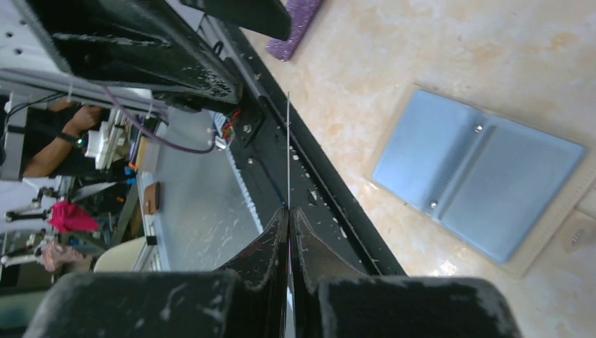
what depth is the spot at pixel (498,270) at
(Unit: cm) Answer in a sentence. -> From where the picture was taken, the spot at pixel (498,270) is about 22.6 centimeters away.
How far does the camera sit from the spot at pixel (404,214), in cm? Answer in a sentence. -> The distance from the camera to the spot at pixel (404,214) is 28.8 centimeters.
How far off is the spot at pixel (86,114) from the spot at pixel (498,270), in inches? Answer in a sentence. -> The segment joining the spot at pixel (498,270) and the spot at pixel (86,114) has a length of 62.6 inches.
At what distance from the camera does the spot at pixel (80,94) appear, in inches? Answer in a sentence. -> The distance between the lens and the spot at pixel (80,94) is 27.3 inches.
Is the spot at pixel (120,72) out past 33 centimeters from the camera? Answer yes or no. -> no
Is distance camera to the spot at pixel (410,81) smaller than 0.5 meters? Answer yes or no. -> yes
